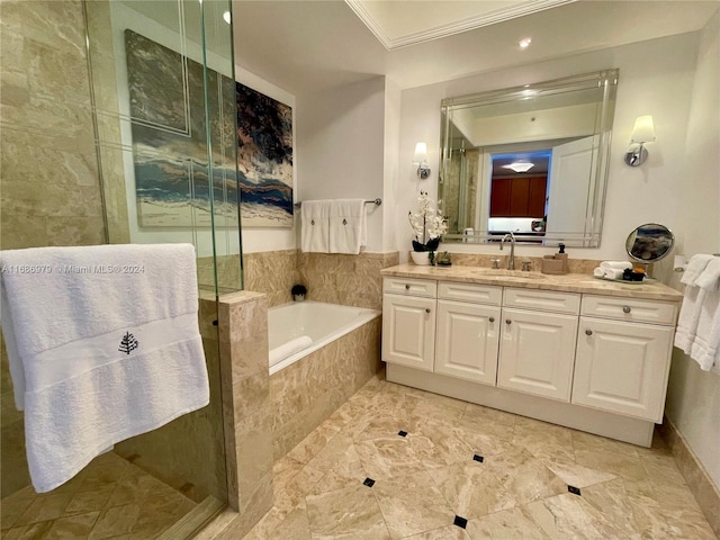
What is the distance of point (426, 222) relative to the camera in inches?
99.7

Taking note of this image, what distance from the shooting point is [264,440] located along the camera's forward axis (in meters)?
1.29

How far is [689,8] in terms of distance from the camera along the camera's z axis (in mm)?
1605

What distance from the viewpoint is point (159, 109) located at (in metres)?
1.39

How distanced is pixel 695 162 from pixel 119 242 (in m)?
2.95

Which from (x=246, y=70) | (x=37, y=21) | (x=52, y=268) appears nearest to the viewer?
(x=52, y=268)

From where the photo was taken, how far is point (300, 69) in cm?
231

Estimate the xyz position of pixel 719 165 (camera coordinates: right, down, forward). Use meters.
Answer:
(1.68, -0.49, 1.46)

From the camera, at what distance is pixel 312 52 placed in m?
2.09

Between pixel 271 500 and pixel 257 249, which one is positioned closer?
pixel 271 500

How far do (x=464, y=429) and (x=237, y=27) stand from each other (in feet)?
8.97

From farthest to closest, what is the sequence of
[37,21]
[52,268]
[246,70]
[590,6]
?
[246,70]
[590,6]
[37,21]
[52,268]

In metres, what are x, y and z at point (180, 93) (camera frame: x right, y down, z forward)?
(-0.76, -0.74, 1.32)

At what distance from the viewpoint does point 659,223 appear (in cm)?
194

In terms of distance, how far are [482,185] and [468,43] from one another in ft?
3.06

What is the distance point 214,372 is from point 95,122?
127 cm

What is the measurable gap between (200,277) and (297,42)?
171cm

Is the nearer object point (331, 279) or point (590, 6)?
point (590, 6)

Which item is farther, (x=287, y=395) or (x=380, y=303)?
(x=380, y=303)

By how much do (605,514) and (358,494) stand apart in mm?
1045

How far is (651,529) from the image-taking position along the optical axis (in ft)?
4.09

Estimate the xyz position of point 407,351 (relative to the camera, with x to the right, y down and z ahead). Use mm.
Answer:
(344, 587, 2242)

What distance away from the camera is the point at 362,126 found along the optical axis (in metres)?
2.56
